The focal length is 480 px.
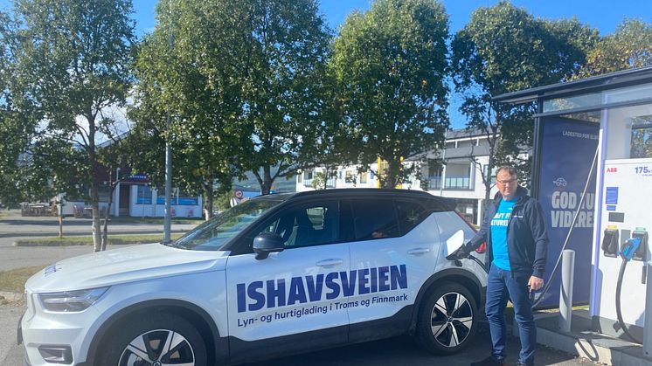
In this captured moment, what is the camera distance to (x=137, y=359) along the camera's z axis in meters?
3.93

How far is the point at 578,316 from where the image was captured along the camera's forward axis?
21.1 ft

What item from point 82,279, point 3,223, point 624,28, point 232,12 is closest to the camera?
point 82,279

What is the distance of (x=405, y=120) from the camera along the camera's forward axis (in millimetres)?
12484

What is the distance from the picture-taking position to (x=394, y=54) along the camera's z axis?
490 inches

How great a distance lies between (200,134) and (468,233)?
6078 mm

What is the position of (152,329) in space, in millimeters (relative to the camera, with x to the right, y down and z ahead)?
(-1425, 1206, 3982)

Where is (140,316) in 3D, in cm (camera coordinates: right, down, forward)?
(-153, 110, 400)

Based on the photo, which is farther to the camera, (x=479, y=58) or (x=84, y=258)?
(x=479, y=58)

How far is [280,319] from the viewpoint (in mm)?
4418

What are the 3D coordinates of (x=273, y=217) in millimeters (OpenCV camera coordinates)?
(-518, 343, 4750)

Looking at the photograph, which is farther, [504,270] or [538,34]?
[538,34]

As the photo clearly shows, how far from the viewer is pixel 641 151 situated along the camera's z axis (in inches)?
240

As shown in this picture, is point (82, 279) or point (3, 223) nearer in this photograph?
point (82, 279)

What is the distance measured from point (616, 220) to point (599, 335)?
4.43ft

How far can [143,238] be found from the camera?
2141 cm

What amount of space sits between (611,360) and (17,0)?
11.5 metres

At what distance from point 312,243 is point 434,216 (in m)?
1.64

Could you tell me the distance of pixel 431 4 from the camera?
42.6 feet

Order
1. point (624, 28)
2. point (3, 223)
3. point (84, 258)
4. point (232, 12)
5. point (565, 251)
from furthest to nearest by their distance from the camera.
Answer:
point (3, 223) > point (624, 28) > point (232, 12) > point (565, 251) > point (84, 258)

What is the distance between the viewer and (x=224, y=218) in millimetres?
5309

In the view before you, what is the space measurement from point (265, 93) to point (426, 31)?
17.9 feet

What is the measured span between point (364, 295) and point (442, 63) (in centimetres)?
942
